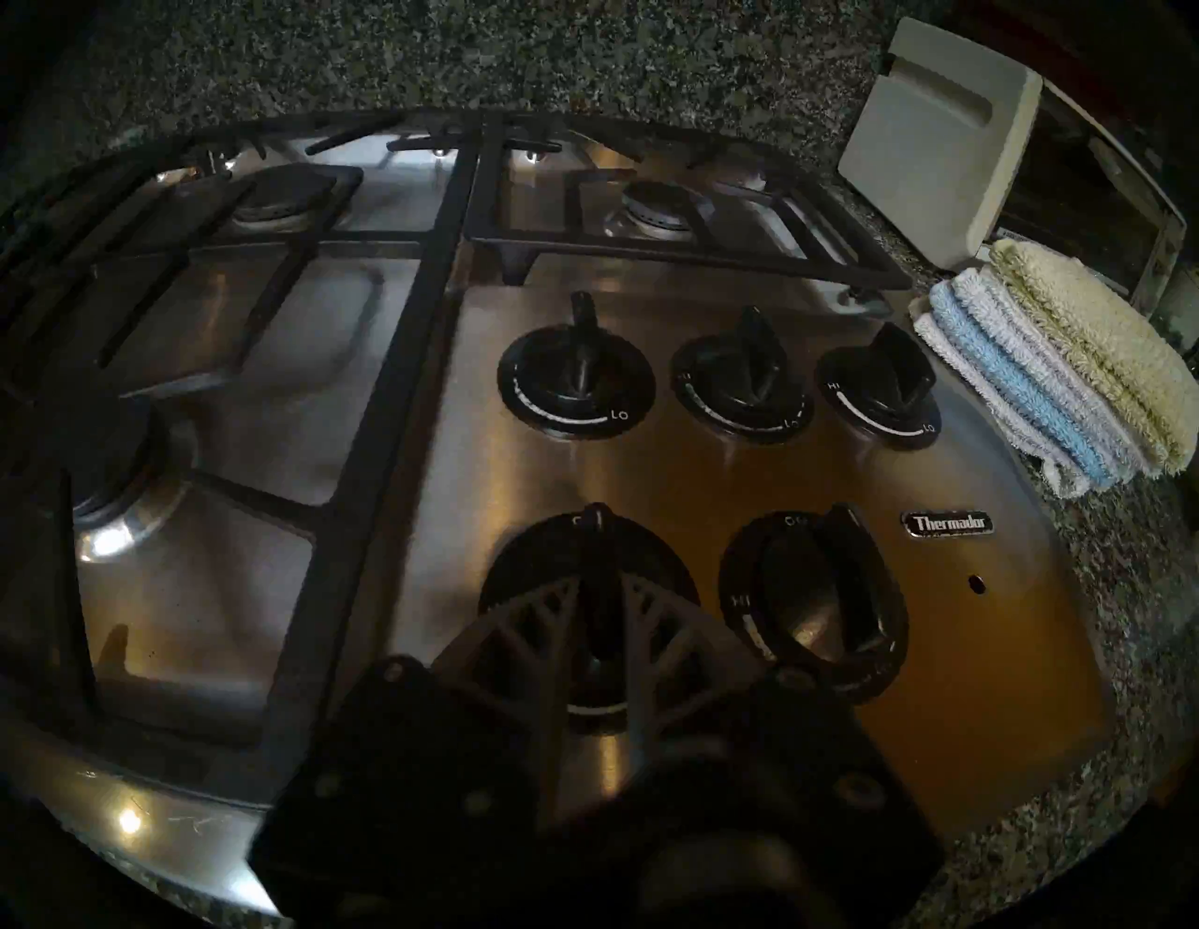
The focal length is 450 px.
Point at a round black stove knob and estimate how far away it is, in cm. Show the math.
Position in the image: (734, 382)
Endpoints: (695, 416), (787, 361)
Apparent size = sqrt((787 - 695)**2 + (416 - 361)**2) = 107 px
Actual size ~ 4.2 cm
Depth = focal length * actual size / apparent size = 450 * 4.2 / 107 = 17.7 cm
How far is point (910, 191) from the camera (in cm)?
35.9
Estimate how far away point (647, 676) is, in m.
0.081
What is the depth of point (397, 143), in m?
0.303
